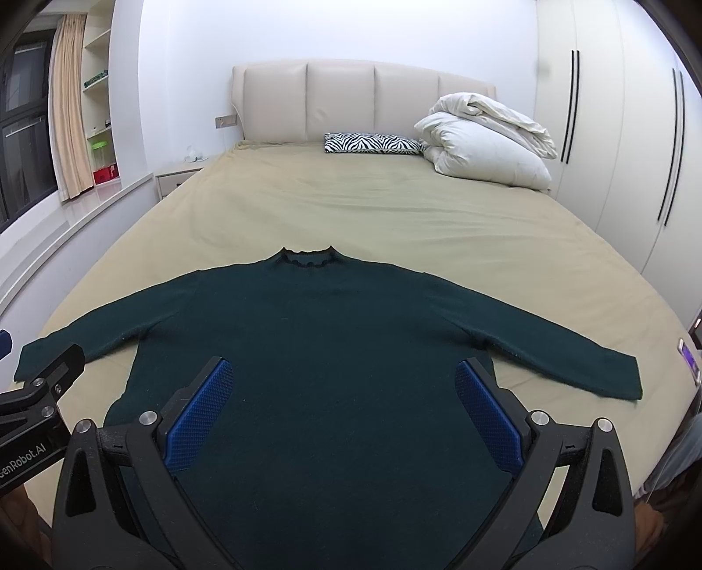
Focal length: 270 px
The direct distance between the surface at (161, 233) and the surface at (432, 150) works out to 138.5cm.
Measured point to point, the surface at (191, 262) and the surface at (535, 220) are 114.5cm apart.
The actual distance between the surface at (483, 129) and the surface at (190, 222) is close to 135.5cm.
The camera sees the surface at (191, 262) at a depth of 57.9cm.
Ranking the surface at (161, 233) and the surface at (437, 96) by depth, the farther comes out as the surface at (437, 96).
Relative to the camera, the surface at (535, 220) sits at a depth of 85.6cm.
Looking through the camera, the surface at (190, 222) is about 74.3cm away.
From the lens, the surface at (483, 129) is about 108.9cm away.
